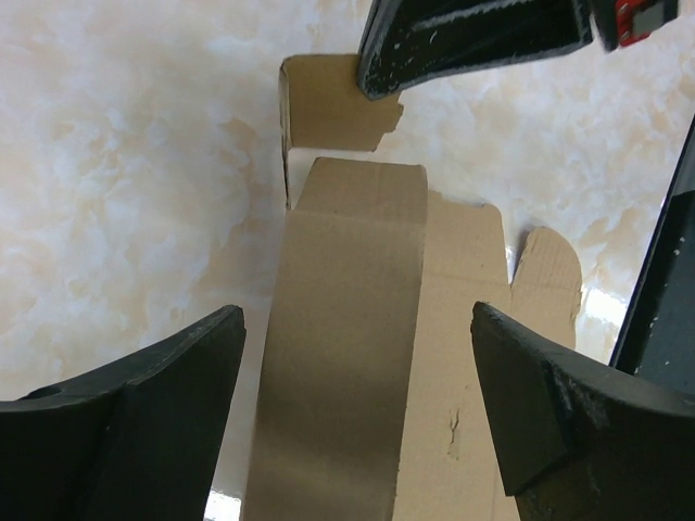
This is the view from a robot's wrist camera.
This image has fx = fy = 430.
Given 8 centimetres, is the point at (405, 177) nearer the camera than that? Answer: no
Given 7.1 centimetres, is the paper box @ (345, 423) nearer the camera than that? Answer: no
Given 12 centimetres, is the point at (635, 166) nearer the camera than that? Answer: no
Given 40 centimetres, is the point at (199, 93) nearer the camera than that? Answer: yes
